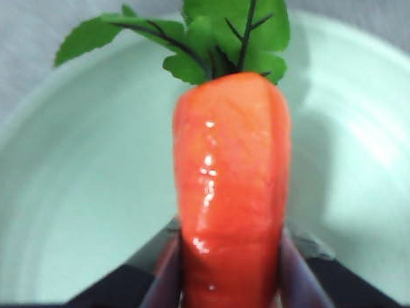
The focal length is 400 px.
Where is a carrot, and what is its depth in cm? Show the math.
Location: (232, 197)
Opposite edges: (179, 218), (284, 218)
Span in pixels = 284 - 179 = 105 px
Real span ≈ 3.1 cm
Depth = focal length × real span / span in pixels = 400 × 3.1 / 105 = 11.8 cm
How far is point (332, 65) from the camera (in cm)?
16.2
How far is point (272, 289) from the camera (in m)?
0.117
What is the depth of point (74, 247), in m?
0.166
